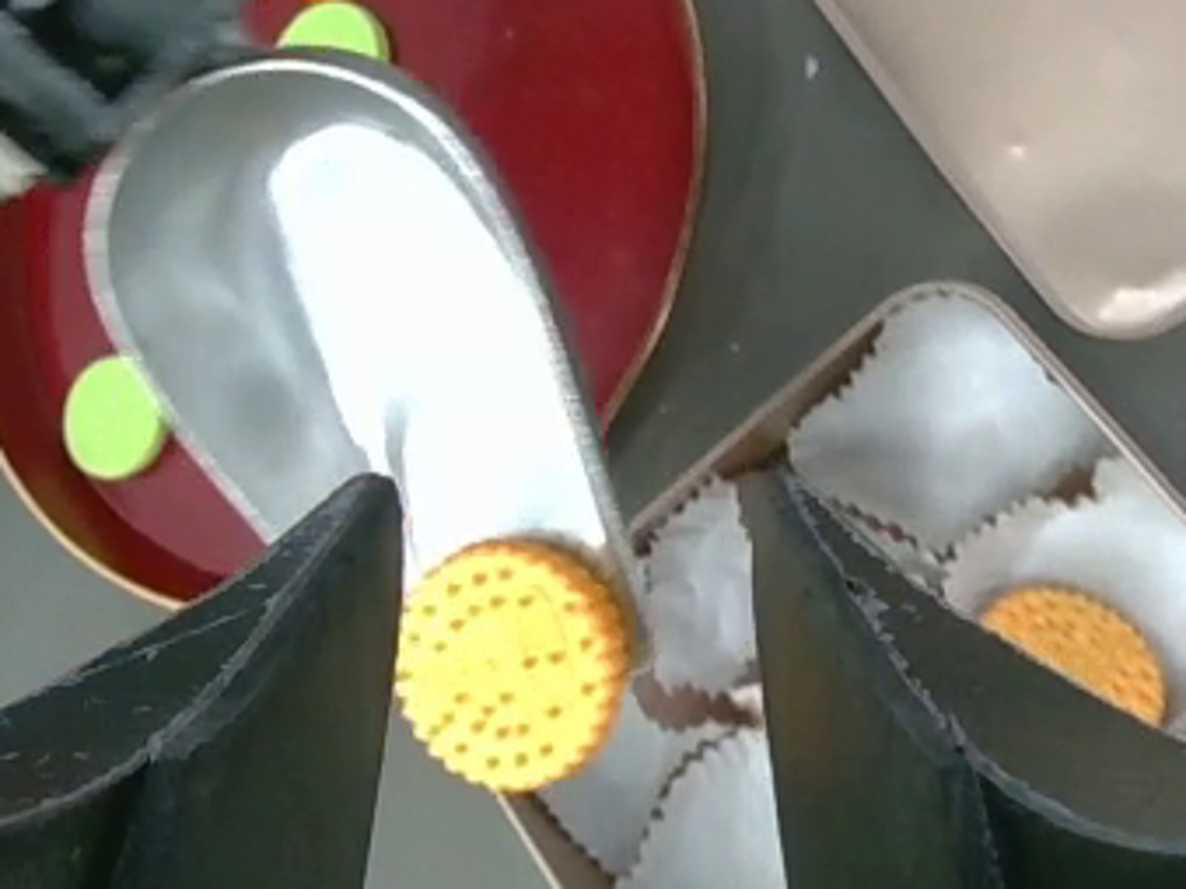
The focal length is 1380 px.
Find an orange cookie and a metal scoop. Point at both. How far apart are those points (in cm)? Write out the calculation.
Orange cookie: pixel (512, 635), depth ≈ 26.0 cm
Metal scoop: pixel (309, 260), depth ≈ 26.3 cm
Difference in the image plane ≈ 8.1 cm
Depth difference = 26.3 - 26.0 = 0.3 cm
Total distance = √(difference in the image plane² + depth difference²) = √(8.1² + 0.3²) = 8.1 cm
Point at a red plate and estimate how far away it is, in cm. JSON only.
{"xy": [565, 57], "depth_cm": 45.1}
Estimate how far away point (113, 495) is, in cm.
49.1
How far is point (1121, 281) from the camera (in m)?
0.377
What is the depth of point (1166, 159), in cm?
37.8
